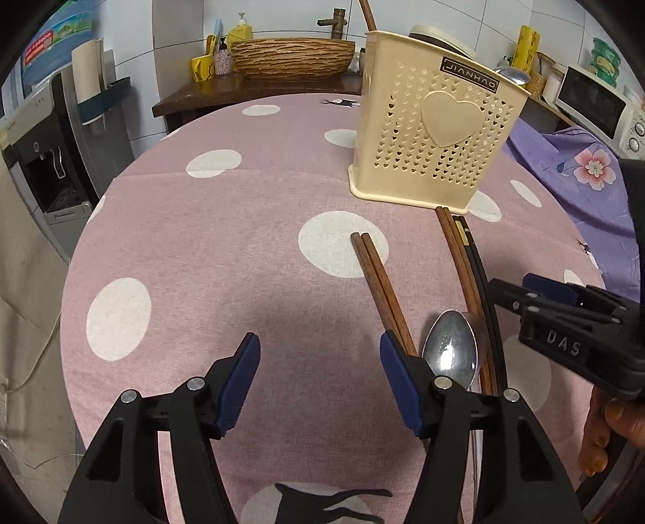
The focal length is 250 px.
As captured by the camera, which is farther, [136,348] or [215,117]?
[215,117]

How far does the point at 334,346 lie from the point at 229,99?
2.161ft

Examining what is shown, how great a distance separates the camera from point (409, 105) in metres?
0.147

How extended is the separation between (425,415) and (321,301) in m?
0.109

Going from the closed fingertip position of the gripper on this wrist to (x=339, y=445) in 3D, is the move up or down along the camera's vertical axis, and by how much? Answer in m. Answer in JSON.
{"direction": "down", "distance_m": 0.059}

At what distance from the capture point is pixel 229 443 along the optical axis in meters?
0.103

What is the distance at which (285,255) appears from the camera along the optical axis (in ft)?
0.592

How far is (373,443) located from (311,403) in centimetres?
4.2

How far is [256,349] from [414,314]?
108 millimetres

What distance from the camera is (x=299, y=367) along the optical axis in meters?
0.134

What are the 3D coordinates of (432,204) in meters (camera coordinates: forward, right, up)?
(0.229, 0.113, 0.068)

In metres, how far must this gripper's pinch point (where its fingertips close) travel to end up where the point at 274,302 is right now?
0.043

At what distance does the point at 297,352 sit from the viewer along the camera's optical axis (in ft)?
0.458

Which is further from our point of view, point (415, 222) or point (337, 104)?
point (337, 104)

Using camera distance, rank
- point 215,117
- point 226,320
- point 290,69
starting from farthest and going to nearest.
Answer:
point 290,69, point 215,117, point 226,320

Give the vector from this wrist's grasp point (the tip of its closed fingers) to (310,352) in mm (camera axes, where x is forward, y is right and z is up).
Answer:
(9, -6, -13)

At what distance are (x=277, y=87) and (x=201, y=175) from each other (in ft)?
1.494

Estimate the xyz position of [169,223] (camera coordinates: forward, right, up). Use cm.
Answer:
(19.1, -13.8, 4.3)

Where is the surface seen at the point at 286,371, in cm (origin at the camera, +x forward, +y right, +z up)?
(13.2, -2.0, -5.7)

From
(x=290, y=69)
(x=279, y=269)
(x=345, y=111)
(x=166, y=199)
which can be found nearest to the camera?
(x=279, y=269)

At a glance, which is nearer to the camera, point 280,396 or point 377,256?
point 280,396

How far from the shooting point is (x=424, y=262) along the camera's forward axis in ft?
0.617

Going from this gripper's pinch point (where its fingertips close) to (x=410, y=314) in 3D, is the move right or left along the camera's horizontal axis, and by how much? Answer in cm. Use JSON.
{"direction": "right", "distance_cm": 6.1}

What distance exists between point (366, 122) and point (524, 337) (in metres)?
0.187

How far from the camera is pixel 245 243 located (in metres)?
0.184

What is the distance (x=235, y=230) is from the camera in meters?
0.191

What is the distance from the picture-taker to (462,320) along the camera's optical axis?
13.5 centimetres
